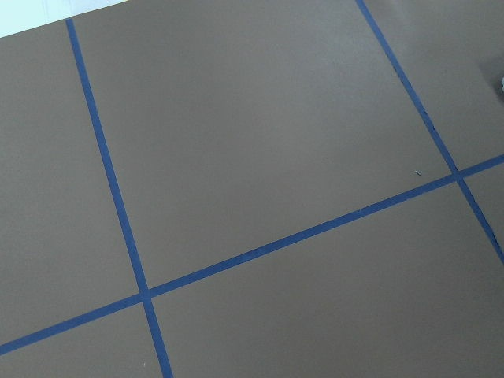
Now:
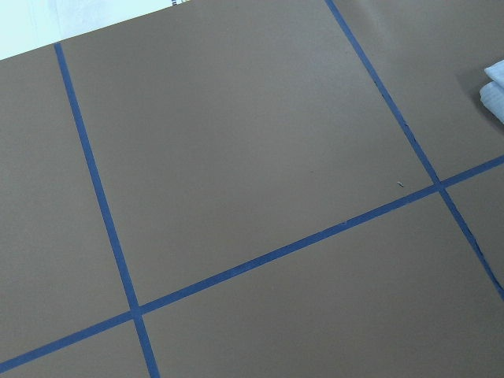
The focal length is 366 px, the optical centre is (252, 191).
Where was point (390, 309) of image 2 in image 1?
[404, 299]
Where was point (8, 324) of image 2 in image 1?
[15, 304]
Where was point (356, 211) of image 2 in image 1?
[371, 199]
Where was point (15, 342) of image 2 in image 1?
[22, 322]
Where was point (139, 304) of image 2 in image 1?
[149, 287]
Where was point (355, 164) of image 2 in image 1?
[372, 151]
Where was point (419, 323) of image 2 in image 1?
[433, 314]
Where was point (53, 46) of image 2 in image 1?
[64, 22]
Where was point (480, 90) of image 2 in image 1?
[502, 79]
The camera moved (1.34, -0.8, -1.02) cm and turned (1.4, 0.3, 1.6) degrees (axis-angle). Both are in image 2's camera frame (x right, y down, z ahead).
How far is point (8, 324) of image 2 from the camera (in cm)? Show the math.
Same point in image 1: (15, 304)
Lens distortion: small
Corrected for the turn = (15, 304) rotated by (-1.4, -0.3, -1.6) degrees = (14, 321)
Disparity in x = 14 − 8 = 6 px, too small to triangulate
Estimated depth ≈ 41.2 cm
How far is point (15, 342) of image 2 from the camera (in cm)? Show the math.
Same point in image 1: (22, 322)
Lens distortion: small
Corrected for the turn = (22, 322) rotated by (-1.4, -0.3, -1.6) degrees = (21, 339)
Disparity in x = 21 − 15 = 6 px, too small to triangulate
Estimated depth ≈ 40.6 cm
